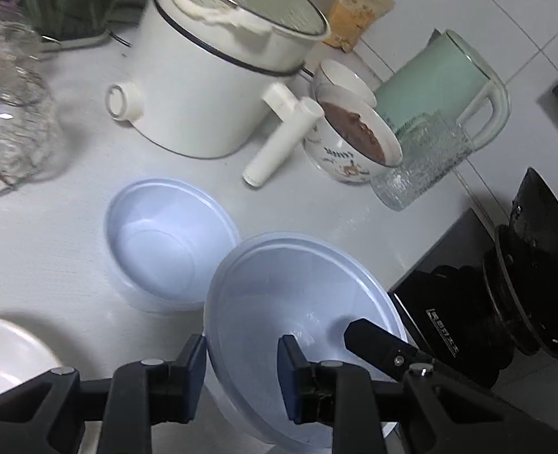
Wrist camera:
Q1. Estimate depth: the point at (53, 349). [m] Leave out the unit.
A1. 0.248

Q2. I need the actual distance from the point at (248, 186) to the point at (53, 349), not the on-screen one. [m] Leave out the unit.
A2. 0.278

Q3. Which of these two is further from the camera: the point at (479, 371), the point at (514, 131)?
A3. point at (514, 131)

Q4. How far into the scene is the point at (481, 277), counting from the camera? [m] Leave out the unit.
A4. 0.605

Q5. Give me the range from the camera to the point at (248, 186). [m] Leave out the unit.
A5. 0.459

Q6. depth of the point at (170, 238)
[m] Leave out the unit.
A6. 0.358

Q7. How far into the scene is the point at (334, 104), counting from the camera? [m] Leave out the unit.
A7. 0.587

